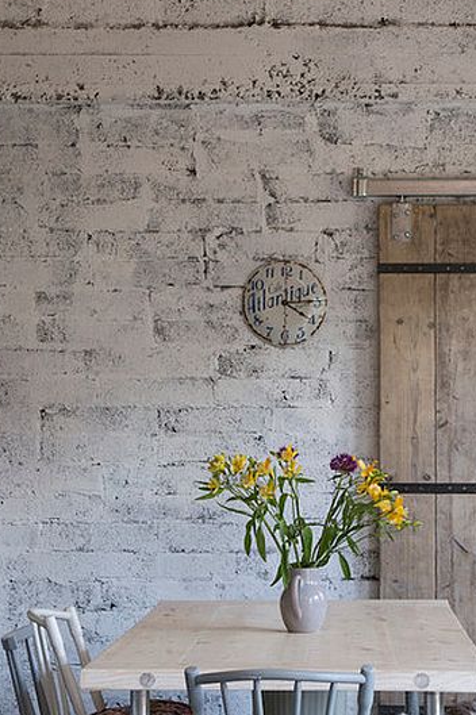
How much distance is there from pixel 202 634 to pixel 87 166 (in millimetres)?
2507

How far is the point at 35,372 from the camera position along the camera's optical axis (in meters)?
6.60

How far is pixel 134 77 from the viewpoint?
661cm

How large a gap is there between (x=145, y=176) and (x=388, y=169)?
98 cm

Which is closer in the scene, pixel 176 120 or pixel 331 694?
pixel 331 694

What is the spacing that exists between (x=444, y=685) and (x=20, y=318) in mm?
3141

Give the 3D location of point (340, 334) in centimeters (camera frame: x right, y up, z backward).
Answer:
(41, 9, -655)

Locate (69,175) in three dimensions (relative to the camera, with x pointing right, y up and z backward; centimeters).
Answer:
(-68, 74, -660)

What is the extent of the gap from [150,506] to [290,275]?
3.57 ft

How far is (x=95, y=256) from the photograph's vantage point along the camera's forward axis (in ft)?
21.6

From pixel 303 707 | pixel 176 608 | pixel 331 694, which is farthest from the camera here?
pixel 176 608

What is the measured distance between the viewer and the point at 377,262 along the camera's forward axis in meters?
6.52

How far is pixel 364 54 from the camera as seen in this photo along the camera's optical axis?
6.56m

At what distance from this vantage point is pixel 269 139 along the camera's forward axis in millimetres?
6568

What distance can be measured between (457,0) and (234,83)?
0.96m

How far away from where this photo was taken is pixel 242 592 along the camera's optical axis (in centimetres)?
652

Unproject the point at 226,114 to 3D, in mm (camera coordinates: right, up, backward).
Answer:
(-46, 984, -6577)

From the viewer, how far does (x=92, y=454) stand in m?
6.58

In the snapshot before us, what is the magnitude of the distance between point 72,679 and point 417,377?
2268 millimetres

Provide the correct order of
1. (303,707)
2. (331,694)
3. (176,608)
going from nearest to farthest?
(331,694) < (303,707) < (176,608)

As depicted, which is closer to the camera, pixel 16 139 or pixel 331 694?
pixel 331 694

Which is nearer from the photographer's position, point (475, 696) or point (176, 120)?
point (475, 696)

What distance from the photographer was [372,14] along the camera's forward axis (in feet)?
21.6
